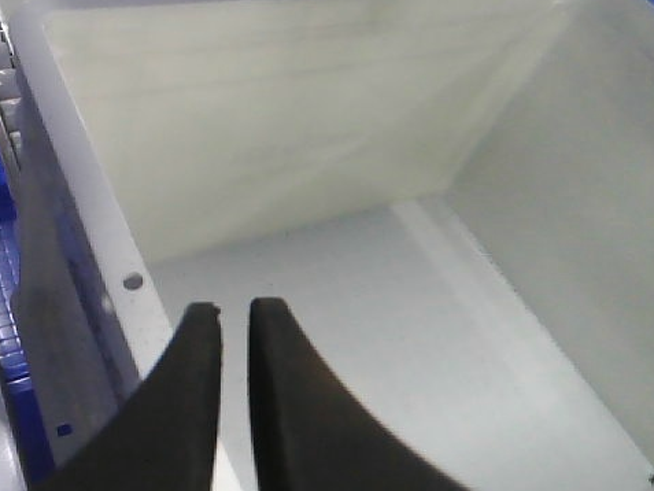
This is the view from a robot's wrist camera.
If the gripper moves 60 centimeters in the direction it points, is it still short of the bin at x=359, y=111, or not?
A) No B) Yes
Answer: A
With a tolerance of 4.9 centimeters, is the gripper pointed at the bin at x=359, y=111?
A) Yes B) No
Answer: B
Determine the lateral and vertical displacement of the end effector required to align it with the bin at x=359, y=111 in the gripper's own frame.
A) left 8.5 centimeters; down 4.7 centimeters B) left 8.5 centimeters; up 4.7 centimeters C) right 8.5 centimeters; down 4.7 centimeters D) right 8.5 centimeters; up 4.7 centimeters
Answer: C
